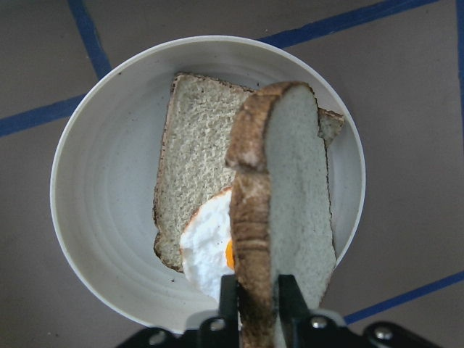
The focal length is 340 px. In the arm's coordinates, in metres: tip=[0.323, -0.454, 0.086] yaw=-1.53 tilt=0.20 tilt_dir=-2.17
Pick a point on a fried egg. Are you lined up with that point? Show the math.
Fried egg: pixel (206, 247)
Spot straight below the gripper: (258, 295)
Offset right in the picture ~ -0.019 m
Offset up in the picture ~ -0.004 m
Picture right, in the arm's axes = (cos(yaw), sin(yaw)) = (cos(-1.53), sin(-1.53)) = (0.041, -0.999)
Picture up, in the arm's axes = (-sin(yaw), cos(yaw)) = (0.999, 0.041)
Move = offset right * picture right + offset up * picture up = -0.019 * (0.041, -0.999) + (-0.004) * (0.999, 0.041) = (-0.005, 0.019) m
New position = tip + move = (0.323, -0.454) + (-0.005, 0.019) = (0.318, -0.435) m
Length of the move = sqrt((-0.005)**2 + 0.019**2) = 0.01965 m
Lined up (within 0.02 m)? 0.01965 < 0.02, so yes
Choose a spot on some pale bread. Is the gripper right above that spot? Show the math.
Pale bread: pixel (294, 217)
Spot straight below the gripper: (258, 295)
Offset right in the picture ~ 0.018 m
Offset up in the picture ~ 0.036 m
Picture right, in the arm's axes = (cos(yaw), sin(yaw)) = (cos(-1.53), sin(-1.53)) = (0.041, -0.999)
Picture up, in the arm's axes = (-sin(yaw), cos(yaw)) = (0.999, 0.041)
Move = offset right * picture right + offset up * picture up = 0.018 * (0.041, -0.999) + 0.036 * (0.999, 0.041) = (0.037, -0.017) m
New position = tip + move = (0.323, -0.454) + (0.037, -0.017) = (0.360, -0.471) m
Length of the move = sqrt(0.037**2 + (-0.017)**2) = 0.041 m
Lined up (within 0.02 m)? 0.041 >= 0.02, so no
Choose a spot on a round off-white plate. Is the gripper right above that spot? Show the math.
Round off-white plate: pixel (94, 217)
Spot straight below the gripper: (258, 295)
Offset right in the picture ~ -0.089 m
Offset up in the picture ~ 0.018 m
Picture right, in the arm's axes = (cos(yaw), sin(yaw)) = (cos(-1.53), sin(-1.53)) = (0.041, -0.999)
Picture up, in the arm's axes = (-sin(yaw), cos(yaw)) = (0.999, 0.041)
Move = offset right * picture right + offset up * picture up = -0.089 * (0.041, -0.999) + 0.018 * (0.999, 0.041) = (0.014, 0.090) m
New position = tip + move = (0.323, -0.454) + (0.014, 0.090) = (0.337, -0.364) m
Length of the move = sqrt(0.014**2 + 0.090**2) = 0.091 m
Lined up (within 0.02 m)? 0.091 >= 0.02, so no
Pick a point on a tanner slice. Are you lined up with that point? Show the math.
Tanner slice: pixel (200, 159)
Spot straight below the gripper: (258, 295)
Offset right in the picture ~ -0.020 m
Offset up in the picture ~ 0.054 m
Picture right, in the arm's axes = (cos(yaw), sin(yaw)) = (cos(-1.53), sin(-1.53)) = (0.041, -0.999)
Picture up, in the arm's axes = (-sin(yaw), cos(yaw)) = (0.999, 0.041)
Move = offset right * picture right + offset up * picture up = -0.020 * (0.041, -0.999) + 0.054 * (0.999, 0.041) = (0.053, 0.022) m
New position = tip + move = (0.323, -0.454) + (0.053, 0.022) = (0.376, -0.432) m
Length of the move = sqrt(0.053**2 + 0.022**2) = 0.057 m
Lined up (within 0.02 m)? 0.057 >= 0.02, so no
